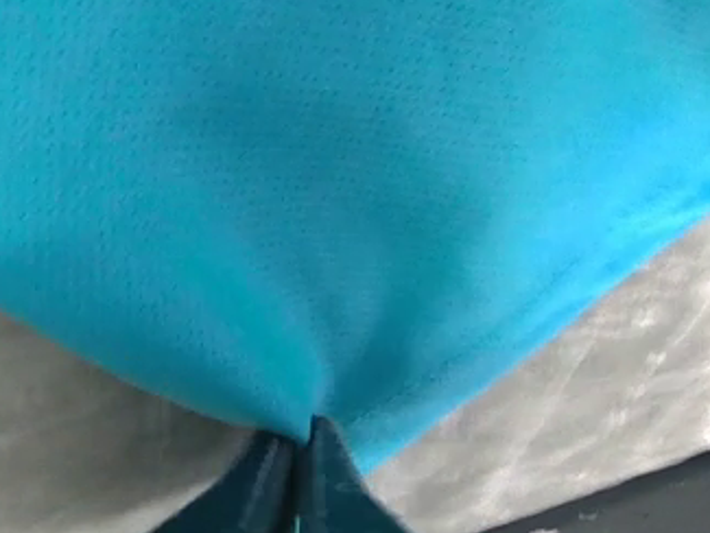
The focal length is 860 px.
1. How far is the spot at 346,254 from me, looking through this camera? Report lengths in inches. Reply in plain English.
From the viewpoint of this photo, the spot at 346,254 is 5.2 in away.
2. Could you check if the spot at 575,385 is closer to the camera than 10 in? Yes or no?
yes
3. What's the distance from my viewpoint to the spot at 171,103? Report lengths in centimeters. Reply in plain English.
The z-distance from the camera to the spot at 171,103 is 11.0 cm.
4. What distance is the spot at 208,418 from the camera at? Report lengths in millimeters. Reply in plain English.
The camera sees the spot at 208,418 at a depth of 139 mm.
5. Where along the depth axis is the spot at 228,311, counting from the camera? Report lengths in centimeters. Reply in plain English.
Looking through the camera, the spot at 228,311 is about 12.5 cm away.
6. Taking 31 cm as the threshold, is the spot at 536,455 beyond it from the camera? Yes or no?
no
